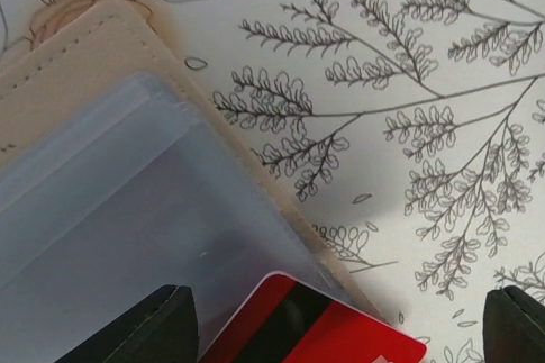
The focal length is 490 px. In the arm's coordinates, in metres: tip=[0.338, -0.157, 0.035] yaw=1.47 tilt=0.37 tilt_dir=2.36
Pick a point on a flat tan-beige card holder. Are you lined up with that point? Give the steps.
Flat tan-beige card holder: at (24, 127)
Spot straight below the gripper: (318, 261)
Offset right in the picture: about -0.063 m
Offset up in the picture: about 0.037 m
Picture right, in the arm's axes = (cos(yaw), sin(yaw)) = (cos(1.47), sin(1.47)) = (0.101, 0.995)
Picture up, in the arm's axes = (-sin(yaw), cos(yaw)) = (-0.995, 0.101)
Move = offset right * picture right + offset up * picture up = -0.063 * (0.101, 0.995) + 0.037 * (-0.995, 0.101) = (-0.043, -0.059) m
Target = tip + move = (0.338, -0.157) + (-0.043, -0.059) = (0.295, -0.216) m
Distance to move = sqrt((-0.043)^2 + (-0.059)^2) = 0.073 m
Lined up (within 0.02 m)? 0.073 >= 0.02, so no
